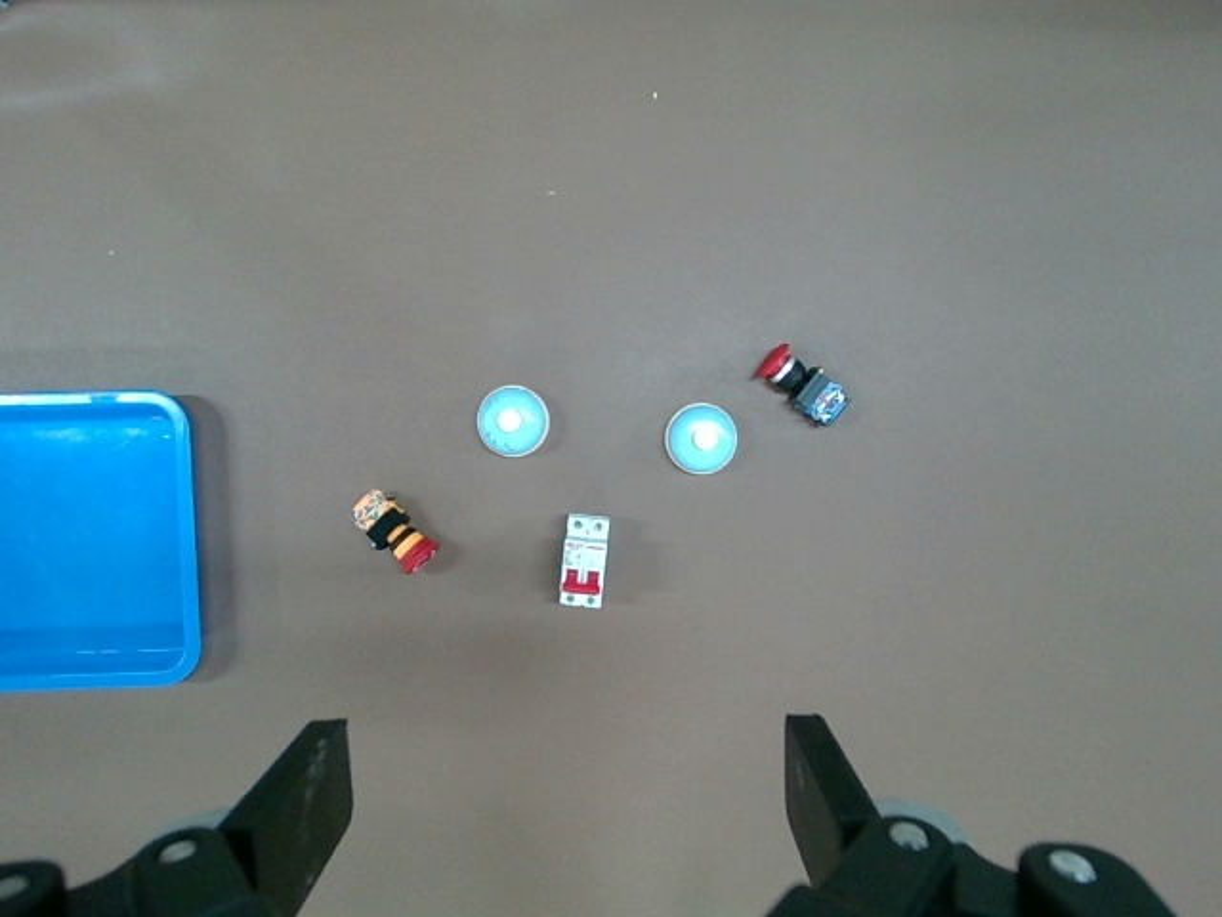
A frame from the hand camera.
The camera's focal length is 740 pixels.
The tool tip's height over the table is 50.9 cm.
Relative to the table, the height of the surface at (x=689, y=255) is 0.0 cm.
